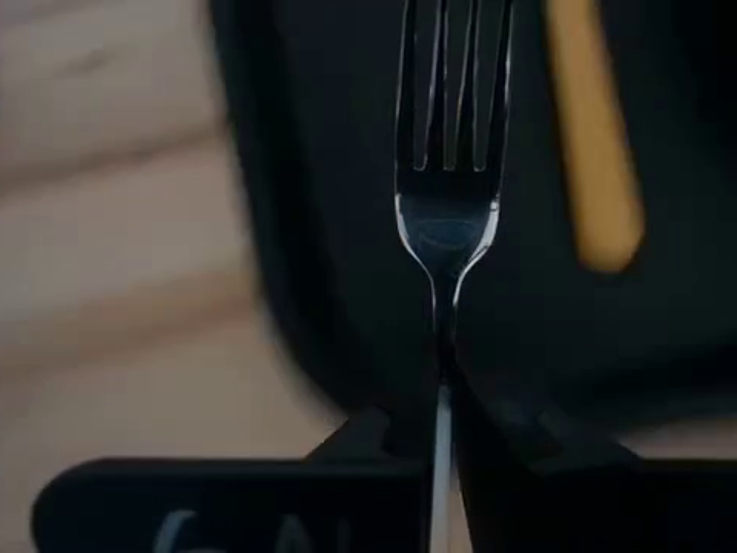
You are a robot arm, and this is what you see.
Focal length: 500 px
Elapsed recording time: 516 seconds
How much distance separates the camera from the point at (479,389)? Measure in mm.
79 millimetres
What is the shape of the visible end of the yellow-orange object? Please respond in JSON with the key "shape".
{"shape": "rounded"}
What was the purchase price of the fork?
The photo cannot show this.
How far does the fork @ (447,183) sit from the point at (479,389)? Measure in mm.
55 millimetres
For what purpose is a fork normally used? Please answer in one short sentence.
It is normally used for picking up and eating food.
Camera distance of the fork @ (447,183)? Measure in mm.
117 millimetres
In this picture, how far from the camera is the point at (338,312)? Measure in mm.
181 millimetres
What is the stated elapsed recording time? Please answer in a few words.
516 seconds
